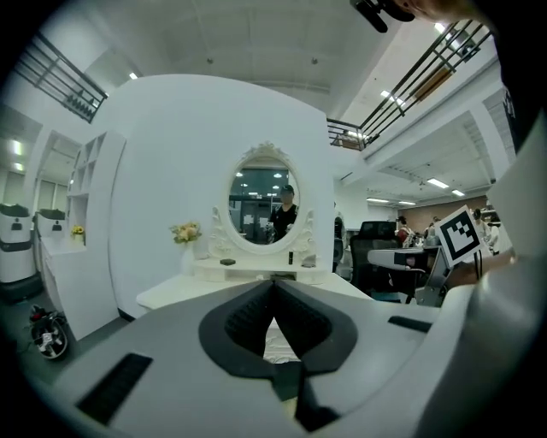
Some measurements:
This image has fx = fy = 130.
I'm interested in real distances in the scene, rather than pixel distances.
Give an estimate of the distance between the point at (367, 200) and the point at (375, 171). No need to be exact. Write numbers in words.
one hundred ninety-one centimetres

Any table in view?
yes

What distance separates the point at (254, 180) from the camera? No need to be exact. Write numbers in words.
eighty-four centimetres

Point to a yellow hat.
can't see any yellow hat

